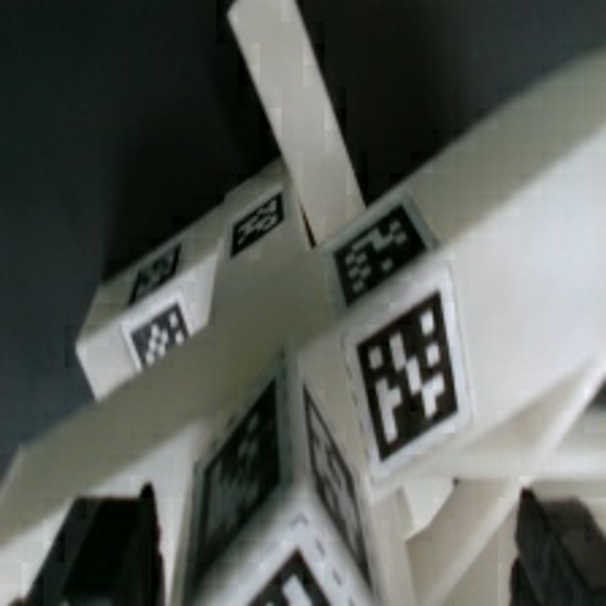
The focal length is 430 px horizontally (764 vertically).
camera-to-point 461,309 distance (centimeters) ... 9.6
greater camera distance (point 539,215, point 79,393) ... point 79,393
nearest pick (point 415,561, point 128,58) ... point 415,561
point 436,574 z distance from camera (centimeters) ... 12.8
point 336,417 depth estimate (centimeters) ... 9.9
